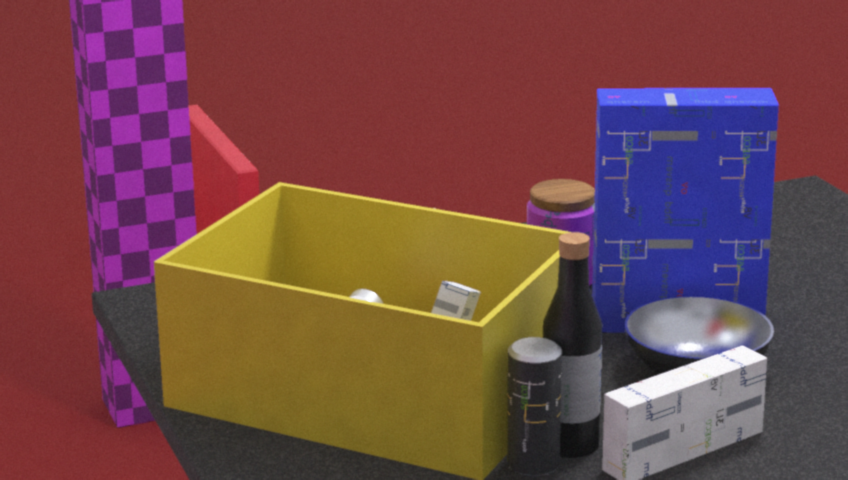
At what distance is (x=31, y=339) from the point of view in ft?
12.84

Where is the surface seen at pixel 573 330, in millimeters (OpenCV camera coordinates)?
(149, 90, 1904)

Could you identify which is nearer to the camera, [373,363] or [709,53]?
[373,363]

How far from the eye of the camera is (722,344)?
217.2 centimetres

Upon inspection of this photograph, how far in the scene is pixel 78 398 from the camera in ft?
12.03

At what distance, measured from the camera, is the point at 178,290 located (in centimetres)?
200.7

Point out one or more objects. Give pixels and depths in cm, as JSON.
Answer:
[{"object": "box", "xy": [683, 413], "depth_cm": 192.2}]

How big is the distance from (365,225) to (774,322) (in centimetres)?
49.8

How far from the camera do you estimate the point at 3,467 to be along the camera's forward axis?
3419 millimetres

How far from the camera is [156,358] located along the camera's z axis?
2.18m

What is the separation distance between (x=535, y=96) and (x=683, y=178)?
320.6 cm

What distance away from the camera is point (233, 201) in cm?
400.8

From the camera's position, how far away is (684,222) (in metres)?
2.18

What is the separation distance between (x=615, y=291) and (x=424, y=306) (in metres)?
0.22

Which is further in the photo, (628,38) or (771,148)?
(628,38)

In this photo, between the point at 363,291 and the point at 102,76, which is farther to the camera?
the point at 102,76

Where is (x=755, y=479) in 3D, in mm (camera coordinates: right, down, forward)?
(331, 239, 1912)

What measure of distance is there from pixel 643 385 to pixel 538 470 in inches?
5.32
